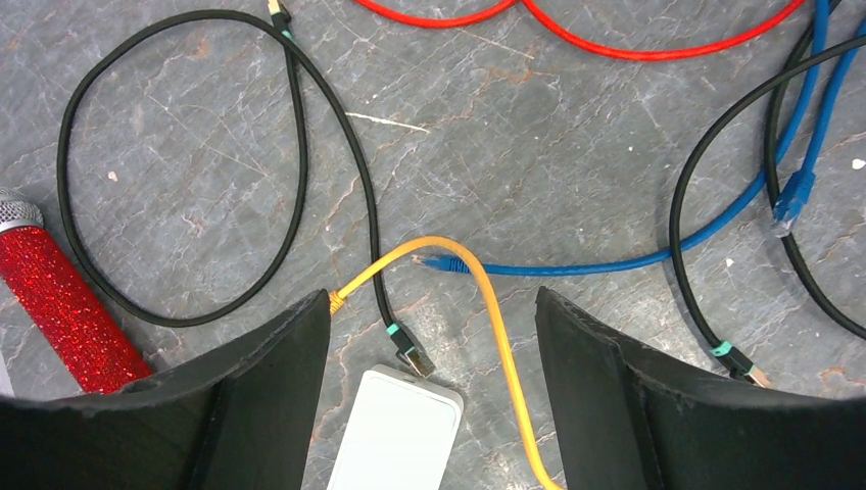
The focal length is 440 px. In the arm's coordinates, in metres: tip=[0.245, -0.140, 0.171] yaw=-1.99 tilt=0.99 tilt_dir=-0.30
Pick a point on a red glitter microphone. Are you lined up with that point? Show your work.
Red glitter microphone: pixel (103, 361)
Going straight down, the gripper lands at: (475, 296)
Offset right in the picture ≈ -0.263 m
Offset up in the picture ≈ -0.047 m
Picture right, in the arm's axes = (cos(yaw), sin(yaw)) = (cos(-1.99), sin(-1.99)) = (-0.407, -0.913)
Picture up, in the arm's axes = (-sin(yaw), cos(yaw)) = (0.913, -0.407)
Move = offset right × picture right + offset up × picture up = -0.263 × (-0.407, -0.913) + (-0.047) × (0.913, -0.407) = (0.064, 0.259) m
New position = tip + move = (0.245, -0.140) + (0.064, 0.259) = (0.309, 0.119) m
Distance to move = √(0.064² + 0.259²) = 0.267 m
Lined up (within 0.02 m)? 0.267 ≥ 0.02, so no
